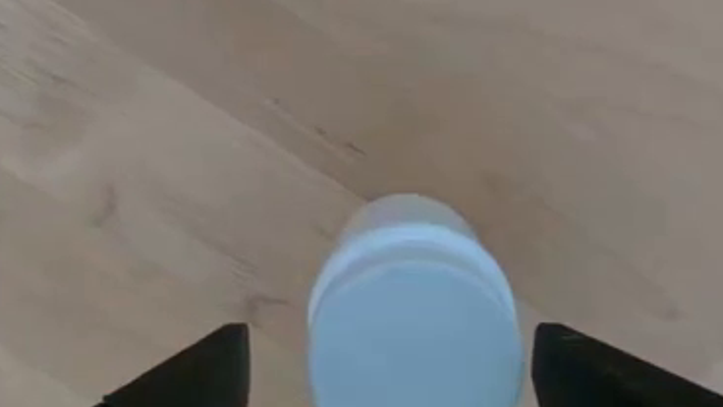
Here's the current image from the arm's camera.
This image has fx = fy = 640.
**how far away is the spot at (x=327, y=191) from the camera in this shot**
170 mm.

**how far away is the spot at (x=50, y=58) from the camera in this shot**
168 mm.

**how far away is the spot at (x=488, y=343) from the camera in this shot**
102 mm.

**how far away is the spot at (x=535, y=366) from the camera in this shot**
106 mm.

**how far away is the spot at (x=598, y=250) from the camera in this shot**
170 mm.

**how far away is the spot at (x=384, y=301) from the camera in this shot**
102 mm.

